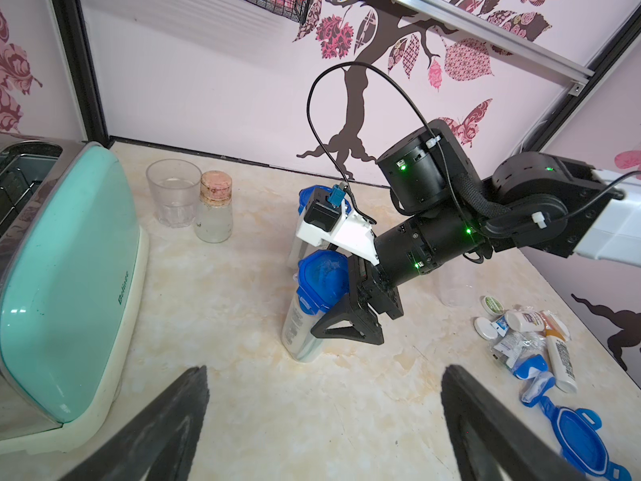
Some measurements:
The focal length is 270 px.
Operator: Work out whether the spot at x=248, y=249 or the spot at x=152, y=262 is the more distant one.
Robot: The spot at x=248, y=249
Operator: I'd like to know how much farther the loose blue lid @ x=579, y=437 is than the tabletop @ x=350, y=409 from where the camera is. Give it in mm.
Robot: Around 69 mm
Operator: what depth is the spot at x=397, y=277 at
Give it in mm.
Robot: Around 291 mm
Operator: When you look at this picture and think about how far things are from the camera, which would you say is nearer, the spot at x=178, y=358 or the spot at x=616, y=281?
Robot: The spot at x=178, y=358
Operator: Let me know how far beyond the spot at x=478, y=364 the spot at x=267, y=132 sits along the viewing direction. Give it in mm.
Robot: Around 197 mm
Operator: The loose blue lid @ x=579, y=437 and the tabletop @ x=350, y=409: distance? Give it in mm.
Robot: Around 394 mm
